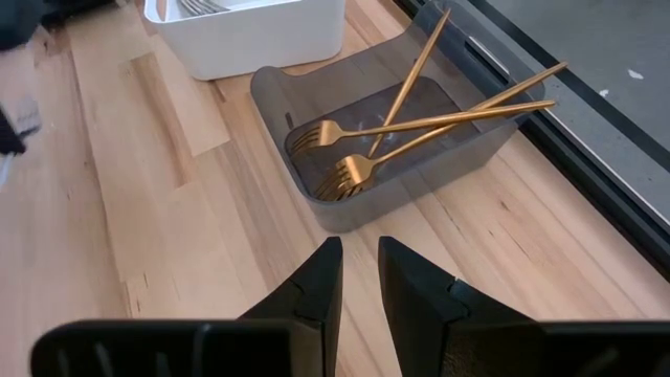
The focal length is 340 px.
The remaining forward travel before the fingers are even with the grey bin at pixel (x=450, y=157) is 14 centimeters.
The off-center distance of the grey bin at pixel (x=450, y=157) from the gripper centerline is 7 centimeters right.
